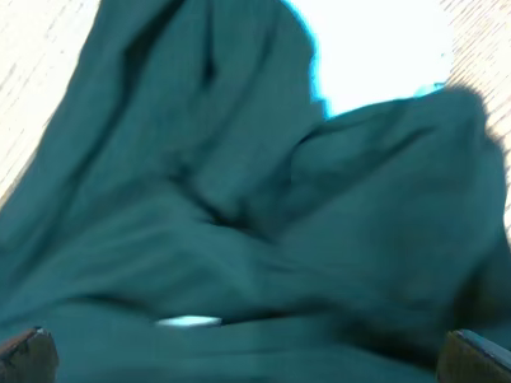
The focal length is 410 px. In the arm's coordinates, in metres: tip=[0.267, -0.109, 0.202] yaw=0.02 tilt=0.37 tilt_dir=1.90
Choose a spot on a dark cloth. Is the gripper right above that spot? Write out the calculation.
Dark cloth: at (206, 202)
Going straight down, the gripper lands at: (281, 227)
Error right in the picture ~ -0.056 m
Error up in the picture ~ 0.017 m
Picture right, in the arm's axes = (cos(yaw), sin(yaw)) = (cos(0.02), sin(0.02)) = (1.000, 0.020)
Picture up, in the arm's axes = (-sin(yaw), cos(yaw)) = (-0.020, 1.000)
Move = error right * picture right + error up * picture up = -0.056 * (1.000, 0.020) + 0.017 * (-0.020, 1.000) = (-0.056, 0.016) m
Target = tip + move = (0.267, -0.109) + (-0.056, 0.016) = (0.211, -0.093) m
Distance to move = sqrt((-0.056)**2 + 0.016**2) = 0.058 m
Lined up (within 0.02 m)? 0.058 >= 0.02, so no
